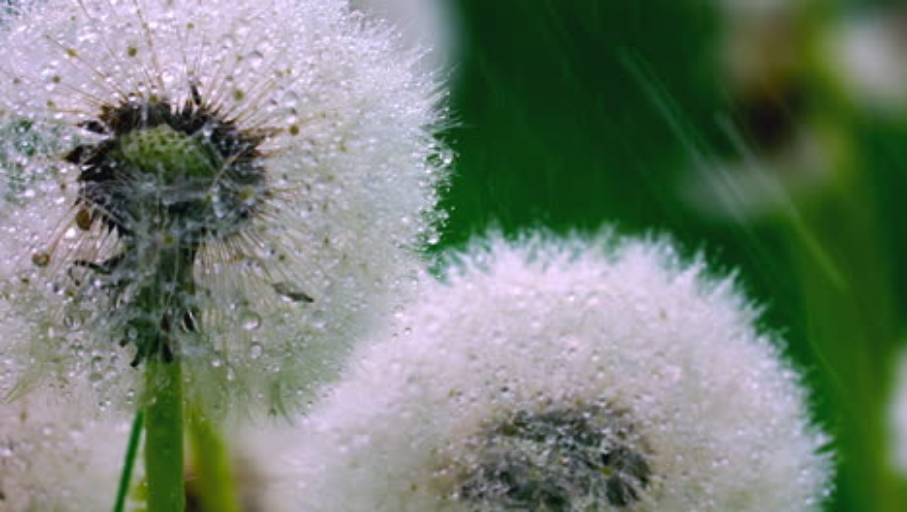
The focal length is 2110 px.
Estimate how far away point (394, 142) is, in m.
0.169
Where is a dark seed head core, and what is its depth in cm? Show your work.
Position in the image: (163, 206)
Edges: (134, 365), (192, 88)
Apparent span = sqrt((192 - 134)^2 + (365 - 88)^2) = 283 px
Real span ≈ 2.2 cm
Depth = focal length * real span / apparent span = 2110 * 2.2 / 283 = 16.4 cm
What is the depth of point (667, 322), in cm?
19.6
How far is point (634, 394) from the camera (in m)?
0.191
